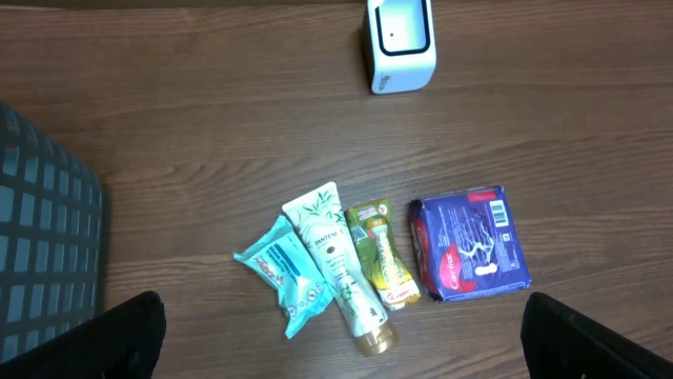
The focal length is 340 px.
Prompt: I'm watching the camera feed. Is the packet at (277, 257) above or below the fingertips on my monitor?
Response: above

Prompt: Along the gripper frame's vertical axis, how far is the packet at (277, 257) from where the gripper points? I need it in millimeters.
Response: 185 mm down

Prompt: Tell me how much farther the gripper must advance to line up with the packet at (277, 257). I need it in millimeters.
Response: approx. 268 mm

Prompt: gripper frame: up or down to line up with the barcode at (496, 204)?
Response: down

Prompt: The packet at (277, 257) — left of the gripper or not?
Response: yes

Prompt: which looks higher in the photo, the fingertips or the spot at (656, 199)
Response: the spot at (656, 199)

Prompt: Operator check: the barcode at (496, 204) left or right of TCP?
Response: right

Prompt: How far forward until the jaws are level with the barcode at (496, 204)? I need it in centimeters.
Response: approx. 31.0 cm

